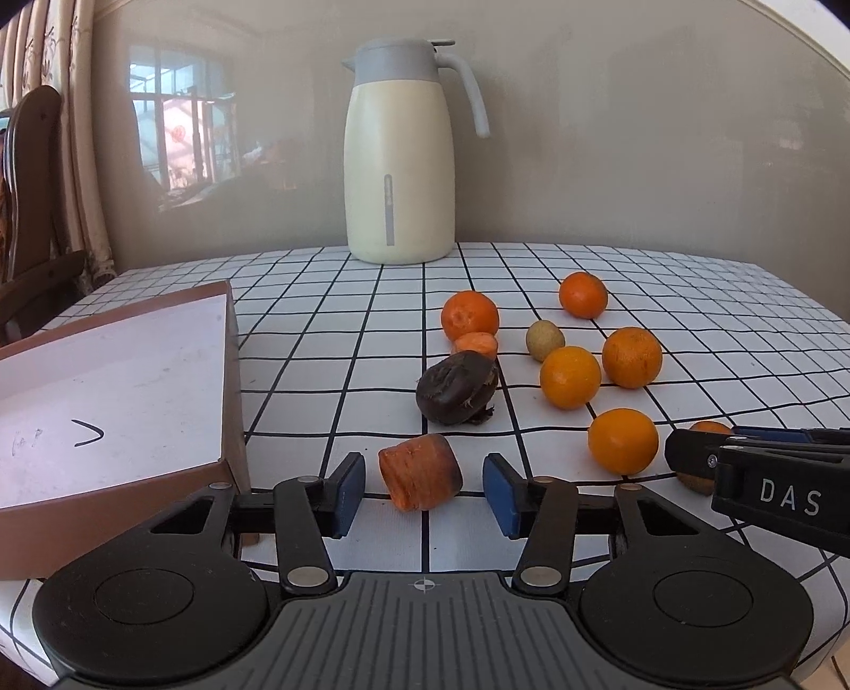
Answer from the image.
Which half, bottom or top, does the brown box at column 122, row 406 occupy after the frame is given a three-quarter turn anticlockwise? Format: JSON
Answer:
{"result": "top"}
If I flick the brown box at column 122, row 406 sideways toward whichever left-or-right border of the image is closest, does it go left or right? Format: JSON
Answer:
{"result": "left"}
